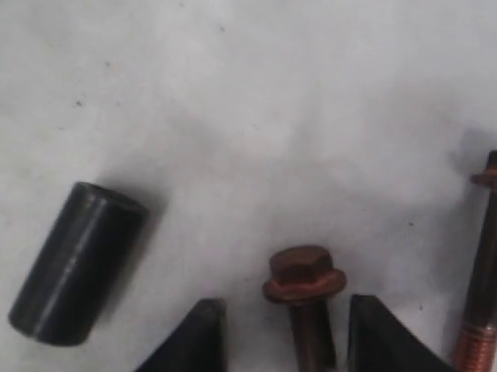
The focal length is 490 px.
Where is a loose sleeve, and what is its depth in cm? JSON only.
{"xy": [76, 264], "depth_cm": 10.4}
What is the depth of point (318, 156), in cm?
12.5
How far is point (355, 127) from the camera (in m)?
0.128
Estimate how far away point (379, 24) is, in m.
0.129
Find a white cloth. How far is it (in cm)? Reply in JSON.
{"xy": [292, 88], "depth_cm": 12.3}
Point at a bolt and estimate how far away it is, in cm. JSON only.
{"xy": [305, 275], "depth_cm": 11.5}
